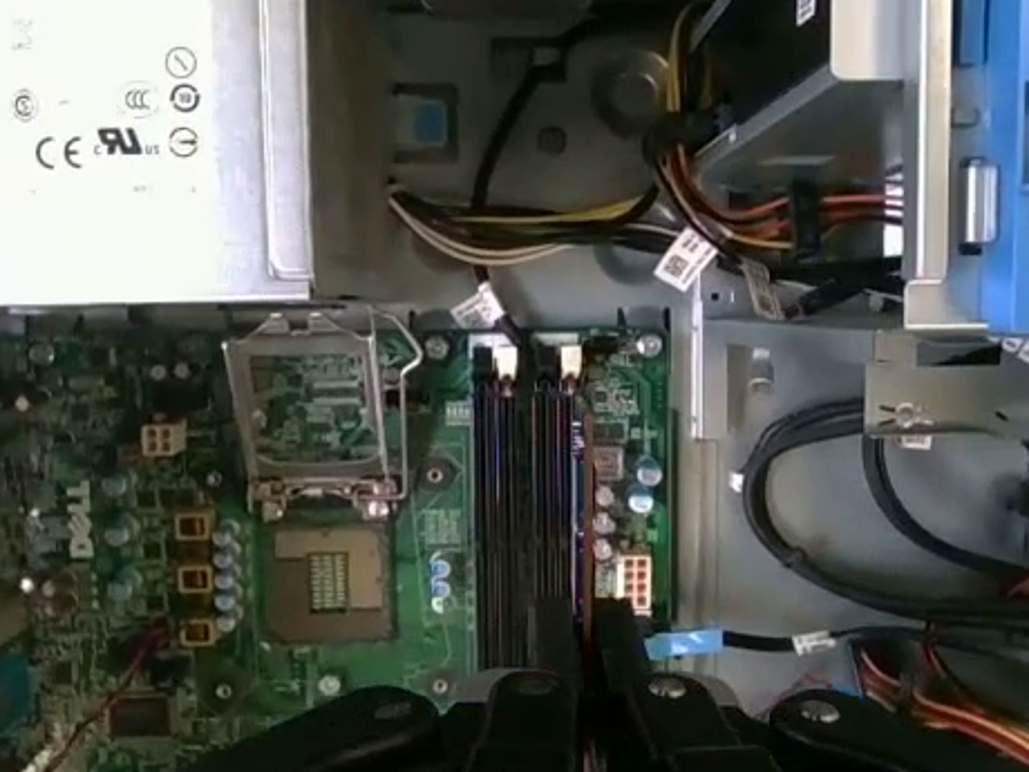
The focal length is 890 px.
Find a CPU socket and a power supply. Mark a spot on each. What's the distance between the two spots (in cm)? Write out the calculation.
CPU socket: at (329, 578), depth ~ 30.4 cm
Power supply: at (27, 61), depth ~ 15.0 cm
Difference across the image ~ 12.4 cm
Depth difference = 30.4 - 15.0 = 15.4 cm
Total distance = sqrt(difference across the image**2 + depth difference**2) = sqrt(12.4**2 + 15.4**2) = 19.8 cm
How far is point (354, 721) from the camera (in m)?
0.105
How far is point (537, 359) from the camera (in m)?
0.287
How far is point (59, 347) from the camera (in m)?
0.295
